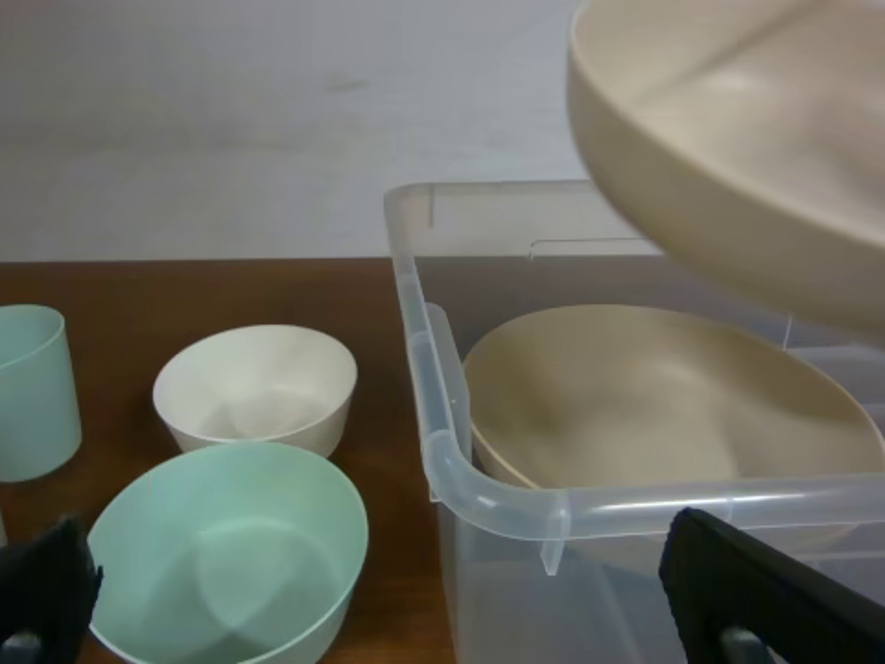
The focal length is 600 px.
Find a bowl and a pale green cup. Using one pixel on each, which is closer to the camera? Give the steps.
Bowl: pixel (259, 384), depth ≈ 40.4 cm
Pale green cup: pixel (17, 362), depth ≈ 30.8 cm
Depths: 30.8 < 40.4
Closer to the camera: pale green cup
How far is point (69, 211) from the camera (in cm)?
61.6
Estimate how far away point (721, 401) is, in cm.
36.1
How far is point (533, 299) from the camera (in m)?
0.416
